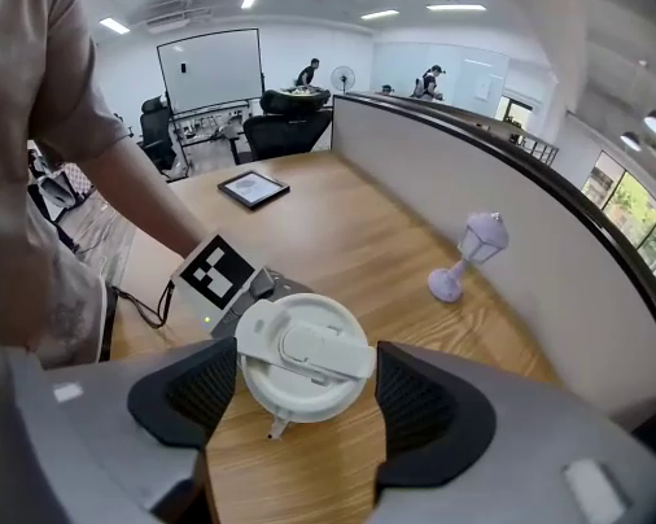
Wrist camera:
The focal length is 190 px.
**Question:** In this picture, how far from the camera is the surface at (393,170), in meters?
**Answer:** 0.586 meters.

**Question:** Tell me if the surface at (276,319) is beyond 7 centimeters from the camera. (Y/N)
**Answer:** Y.

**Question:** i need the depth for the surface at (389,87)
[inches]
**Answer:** 150.7 inches.

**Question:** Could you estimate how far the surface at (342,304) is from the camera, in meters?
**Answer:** 0.355 meters.

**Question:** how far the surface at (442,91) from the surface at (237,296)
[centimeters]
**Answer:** 553.0 centimeters.

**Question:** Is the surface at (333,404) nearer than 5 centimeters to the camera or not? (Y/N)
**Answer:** N.

